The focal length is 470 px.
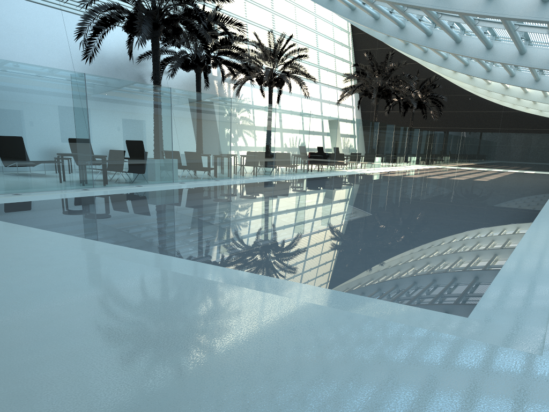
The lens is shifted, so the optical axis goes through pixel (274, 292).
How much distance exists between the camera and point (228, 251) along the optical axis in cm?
575

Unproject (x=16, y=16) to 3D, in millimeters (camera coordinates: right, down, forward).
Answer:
(-8858, -9470, 16039)

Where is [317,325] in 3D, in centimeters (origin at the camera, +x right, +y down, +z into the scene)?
(31, 24, 339)

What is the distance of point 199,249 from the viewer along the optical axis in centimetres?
580

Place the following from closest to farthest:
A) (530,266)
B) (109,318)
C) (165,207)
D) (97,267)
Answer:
(109,318)
(97,267)
(530,266)
(165,207)

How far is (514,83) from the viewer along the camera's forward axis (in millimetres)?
19083

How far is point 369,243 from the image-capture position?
656 cm

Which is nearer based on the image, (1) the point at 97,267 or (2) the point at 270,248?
(1) the point at 97,267

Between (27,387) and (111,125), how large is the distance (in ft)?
35.9

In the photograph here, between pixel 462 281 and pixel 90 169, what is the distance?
9.80 metres

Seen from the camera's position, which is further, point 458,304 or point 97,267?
point 97,267

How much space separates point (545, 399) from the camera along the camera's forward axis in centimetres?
249

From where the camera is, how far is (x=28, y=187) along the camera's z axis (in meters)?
10.3

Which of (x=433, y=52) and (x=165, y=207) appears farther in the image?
(x=433, y=52)

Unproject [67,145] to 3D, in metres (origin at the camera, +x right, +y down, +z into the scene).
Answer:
(-4.84, -3.44, 10.93)

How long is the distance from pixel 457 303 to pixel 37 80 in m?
10.1

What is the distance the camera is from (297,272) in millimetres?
4958

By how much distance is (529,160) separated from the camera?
34374 millimetres

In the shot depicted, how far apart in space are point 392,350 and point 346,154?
74.1 feet

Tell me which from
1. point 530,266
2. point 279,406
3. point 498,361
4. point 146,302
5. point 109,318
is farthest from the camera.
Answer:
point 530,266

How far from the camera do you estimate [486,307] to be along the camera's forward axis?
4065 mm

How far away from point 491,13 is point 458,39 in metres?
6.05

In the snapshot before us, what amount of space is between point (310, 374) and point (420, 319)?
1.39 meters
